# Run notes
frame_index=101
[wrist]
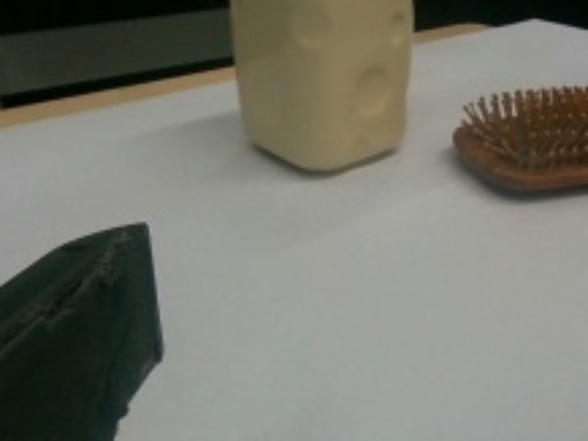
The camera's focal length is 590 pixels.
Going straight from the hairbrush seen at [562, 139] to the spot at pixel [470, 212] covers 73 millimeters.
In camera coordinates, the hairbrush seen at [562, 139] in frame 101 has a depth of 313 millimeters.
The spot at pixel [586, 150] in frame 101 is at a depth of 307 millimeters.
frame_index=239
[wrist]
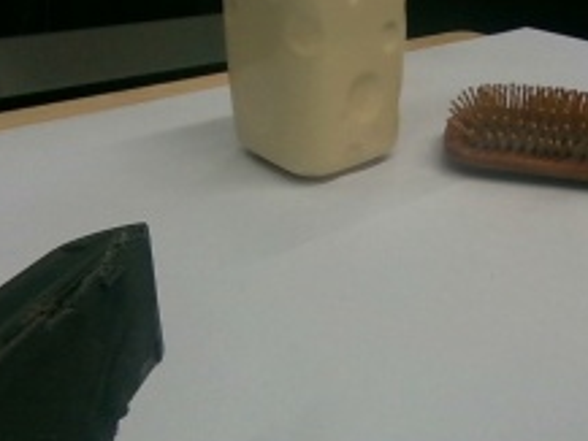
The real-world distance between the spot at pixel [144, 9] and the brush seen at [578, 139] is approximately 1671 millimeters.
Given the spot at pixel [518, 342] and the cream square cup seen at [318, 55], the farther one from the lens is the cream square cup seen at [318, 55].
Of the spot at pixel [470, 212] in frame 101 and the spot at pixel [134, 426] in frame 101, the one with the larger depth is the spot at pixel [470, 212] in frame 101.
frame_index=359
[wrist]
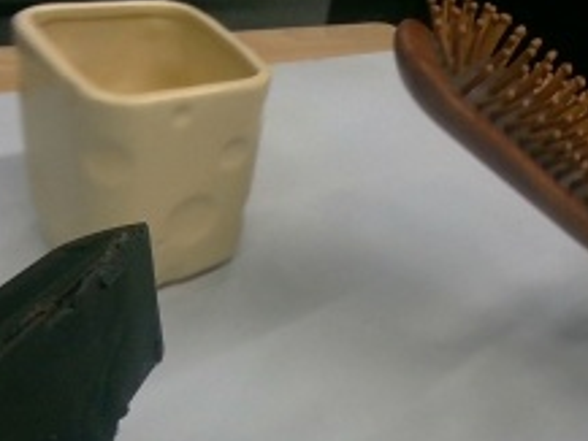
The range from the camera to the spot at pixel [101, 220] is 256 millimeters.
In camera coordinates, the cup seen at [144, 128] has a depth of 231 millimeters.
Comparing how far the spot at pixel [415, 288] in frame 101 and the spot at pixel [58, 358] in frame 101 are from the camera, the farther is the spot at pixel [415, 288] in frame 101.
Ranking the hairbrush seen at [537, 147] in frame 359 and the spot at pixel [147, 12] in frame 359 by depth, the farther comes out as the spot at pixel [147, 12] in frame 359.
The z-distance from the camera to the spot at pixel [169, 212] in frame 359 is 265 millimeters.
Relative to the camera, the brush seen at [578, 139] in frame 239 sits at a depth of 320 millimeters.
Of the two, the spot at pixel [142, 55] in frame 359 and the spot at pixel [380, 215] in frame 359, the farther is the spot at pixel [380, 215] in frame 359.
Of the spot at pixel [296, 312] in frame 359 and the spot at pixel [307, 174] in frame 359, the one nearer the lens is the spot at pixel [296, 312] in frame 359.
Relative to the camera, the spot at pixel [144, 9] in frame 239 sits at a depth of 1784 millimeters.
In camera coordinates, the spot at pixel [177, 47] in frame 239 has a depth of 1861 millimeters.
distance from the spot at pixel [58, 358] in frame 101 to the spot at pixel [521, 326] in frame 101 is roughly 192 millimeters
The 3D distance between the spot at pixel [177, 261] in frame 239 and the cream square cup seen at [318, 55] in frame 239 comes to 123 millimeters.
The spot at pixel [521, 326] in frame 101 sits 222 millimeters from the camera.
